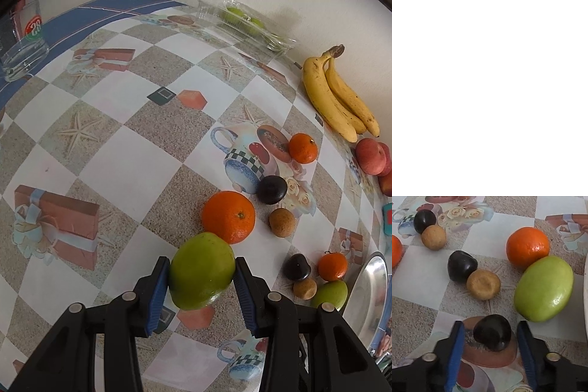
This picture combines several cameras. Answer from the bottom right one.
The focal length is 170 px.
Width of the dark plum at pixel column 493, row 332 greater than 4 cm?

No

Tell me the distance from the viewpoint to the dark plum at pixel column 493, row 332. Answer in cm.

10.9 cm

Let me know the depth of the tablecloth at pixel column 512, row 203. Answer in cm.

18.5 cm

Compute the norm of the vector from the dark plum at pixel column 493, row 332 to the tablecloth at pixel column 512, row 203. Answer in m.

0.150 m

